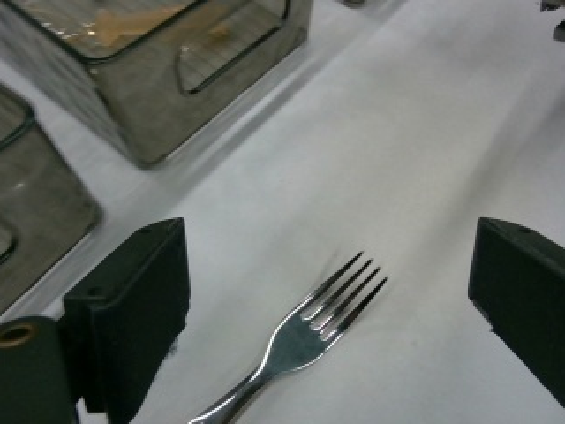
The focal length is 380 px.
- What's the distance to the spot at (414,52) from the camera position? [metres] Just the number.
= 0.267
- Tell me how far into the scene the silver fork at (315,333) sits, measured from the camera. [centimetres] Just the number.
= 17.8
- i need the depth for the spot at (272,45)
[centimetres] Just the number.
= 23.1
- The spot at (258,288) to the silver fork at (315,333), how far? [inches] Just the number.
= 1.3
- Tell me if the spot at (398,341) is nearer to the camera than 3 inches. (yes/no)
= no
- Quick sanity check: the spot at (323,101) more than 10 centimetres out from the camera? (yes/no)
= yes
